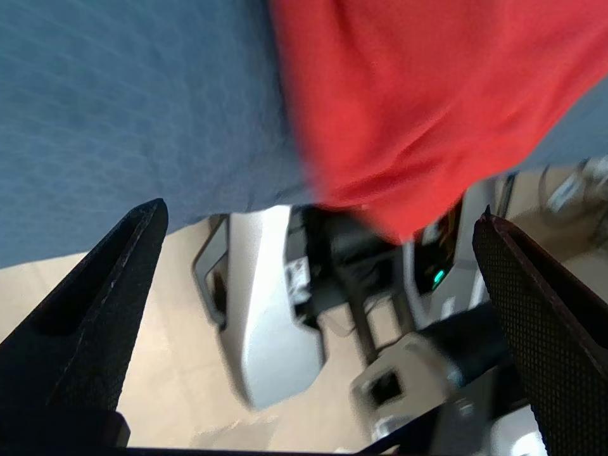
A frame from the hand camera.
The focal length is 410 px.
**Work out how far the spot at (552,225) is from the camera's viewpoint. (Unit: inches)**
Maybe 43.8 inches.

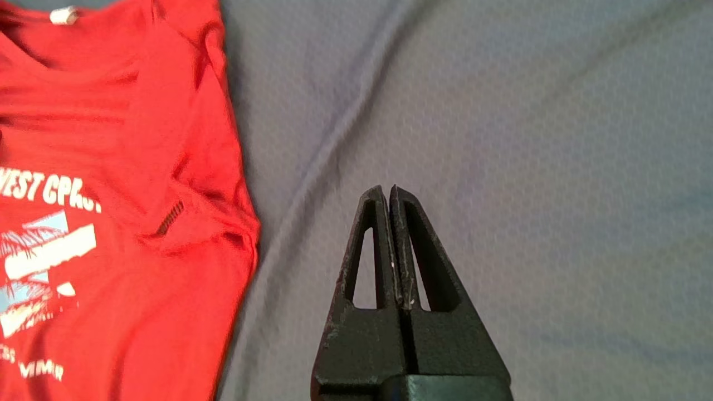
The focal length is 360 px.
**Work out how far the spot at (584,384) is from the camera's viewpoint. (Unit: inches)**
Maybe 8.8 inches.

